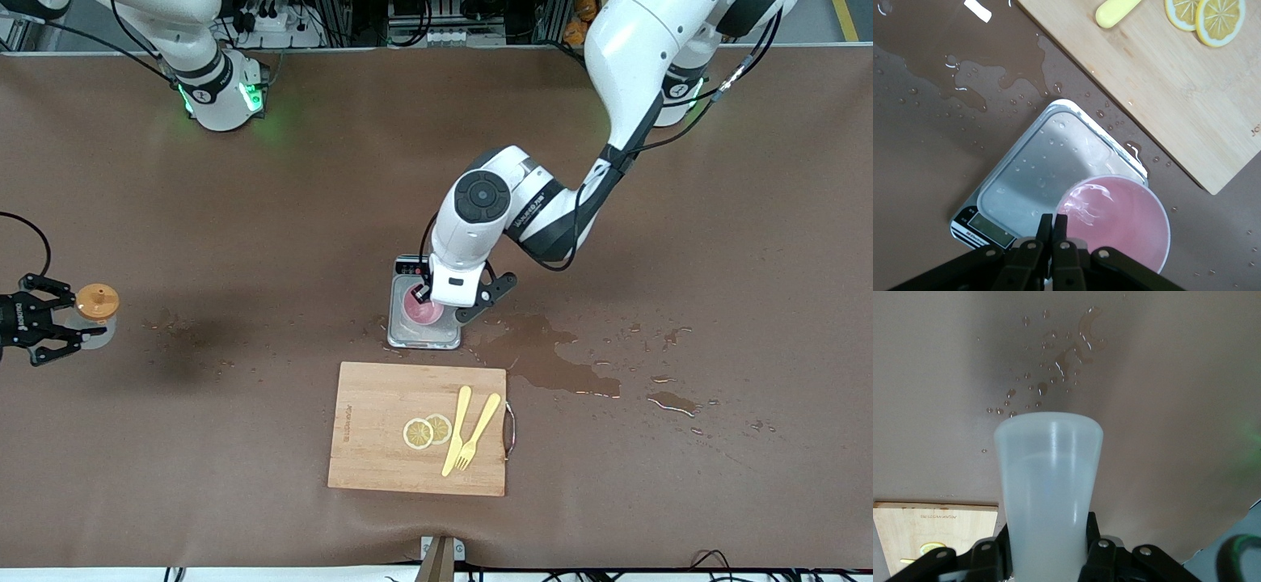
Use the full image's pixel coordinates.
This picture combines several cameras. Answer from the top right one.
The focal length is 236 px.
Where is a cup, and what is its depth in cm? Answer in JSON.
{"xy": [1115, 221], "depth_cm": 19.7}
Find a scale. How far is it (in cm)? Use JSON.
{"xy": [1049, 169], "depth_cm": 24.1}
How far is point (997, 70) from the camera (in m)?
0.246
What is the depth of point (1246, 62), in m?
0.262
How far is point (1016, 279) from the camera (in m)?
0.086
